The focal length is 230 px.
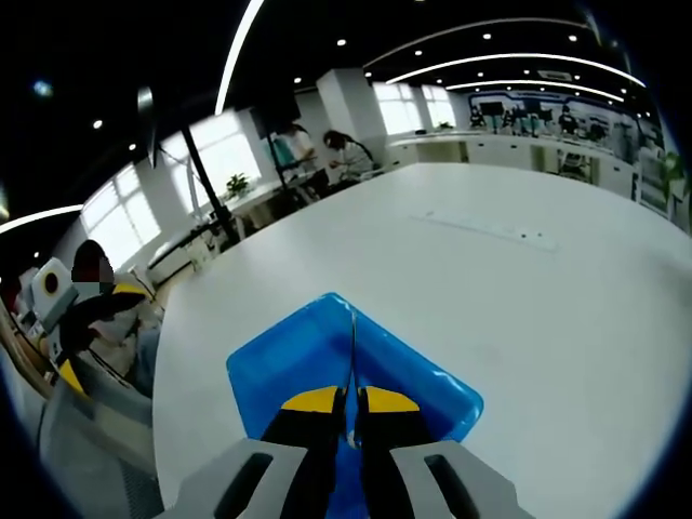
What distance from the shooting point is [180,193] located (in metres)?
3.019

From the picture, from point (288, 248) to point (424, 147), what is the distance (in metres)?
2.894

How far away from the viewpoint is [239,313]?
1.088 feet

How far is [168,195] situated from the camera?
2.893 meters

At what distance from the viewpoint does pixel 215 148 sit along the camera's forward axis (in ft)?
10.280

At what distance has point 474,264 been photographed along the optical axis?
269 mm

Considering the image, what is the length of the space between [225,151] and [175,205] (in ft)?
4.365

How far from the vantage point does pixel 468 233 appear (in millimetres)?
337

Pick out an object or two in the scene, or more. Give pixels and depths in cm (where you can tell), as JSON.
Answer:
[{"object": "container", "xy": [281, 363], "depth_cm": 20.3}, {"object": "tweezers", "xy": [353, 346]}]

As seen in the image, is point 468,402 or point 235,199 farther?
point 235,199

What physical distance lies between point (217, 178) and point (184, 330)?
4108 millimetres

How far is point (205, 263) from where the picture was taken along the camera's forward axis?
21.83 inches

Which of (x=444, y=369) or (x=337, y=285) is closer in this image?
(x=444, y=369)

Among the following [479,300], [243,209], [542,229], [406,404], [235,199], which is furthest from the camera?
[235,199]

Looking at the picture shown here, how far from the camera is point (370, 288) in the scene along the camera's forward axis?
0.960ft

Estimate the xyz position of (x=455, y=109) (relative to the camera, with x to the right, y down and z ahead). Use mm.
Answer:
(3046, -4782, 4667)

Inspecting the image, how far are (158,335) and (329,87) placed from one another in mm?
4211

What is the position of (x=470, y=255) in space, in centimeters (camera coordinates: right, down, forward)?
(17.0, -3.0, 28.6)
